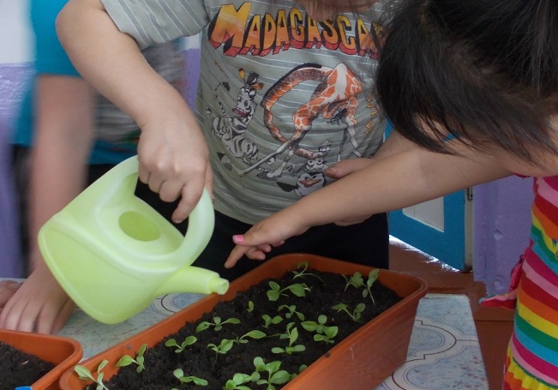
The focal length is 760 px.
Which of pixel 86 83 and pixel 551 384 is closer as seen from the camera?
pixel 551 384

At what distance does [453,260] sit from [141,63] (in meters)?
2.17

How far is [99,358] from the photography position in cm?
81

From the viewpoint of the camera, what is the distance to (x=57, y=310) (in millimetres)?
1064

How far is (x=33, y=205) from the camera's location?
4.14 ft

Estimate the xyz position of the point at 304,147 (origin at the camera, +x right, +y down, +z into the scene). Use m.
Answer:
(0.04, -0.07, 1.14)

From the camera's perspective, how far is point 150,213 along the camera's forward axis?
0.96 metres

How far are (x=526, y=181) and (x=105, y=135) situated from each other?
5.03 ft

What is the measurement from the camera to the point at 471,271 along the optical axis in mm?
2893

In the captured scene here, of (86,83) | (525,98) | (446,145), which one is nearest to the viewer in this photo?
(525,98)

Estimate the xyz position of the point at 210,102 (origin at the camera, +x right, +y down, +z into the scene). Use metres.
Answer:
(-0.11, -0.15, 1.20)

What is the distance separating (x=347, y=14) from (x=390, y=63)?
1.07 ft

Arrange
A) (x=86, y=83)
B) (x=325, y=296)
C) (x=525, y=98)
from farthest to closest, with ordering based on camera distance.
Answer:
(x=86, y=83) > (x=325, y=296) > (x=525, y=98)

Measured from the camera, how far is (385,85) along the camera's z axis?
74 cm

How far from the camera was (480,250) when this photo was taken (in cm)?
271

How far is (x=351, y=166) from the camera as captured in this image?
1.13m

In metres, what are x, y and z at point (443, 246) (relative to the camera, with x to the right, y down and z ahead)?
(0.64, 0.20, 2.96)

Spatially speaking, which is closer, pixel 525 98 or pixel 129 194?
pixel 525 98

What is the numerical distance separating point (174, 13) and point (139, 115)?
0.18 m

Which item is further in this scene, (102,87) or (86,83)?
(86,83)

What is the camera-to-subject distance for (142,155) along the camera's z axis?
882 millimetres

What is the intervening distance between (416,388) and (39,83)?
761 mm

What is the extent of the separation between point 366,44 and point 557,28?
46cm
